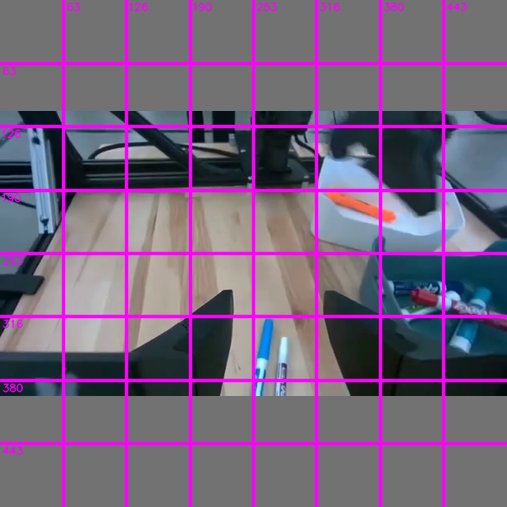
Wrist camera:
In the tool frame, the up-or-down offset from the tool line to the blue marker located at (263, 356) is 5.4 inches down.
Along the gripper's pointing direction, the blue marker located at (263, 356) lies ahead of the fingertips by 4.6 inches.
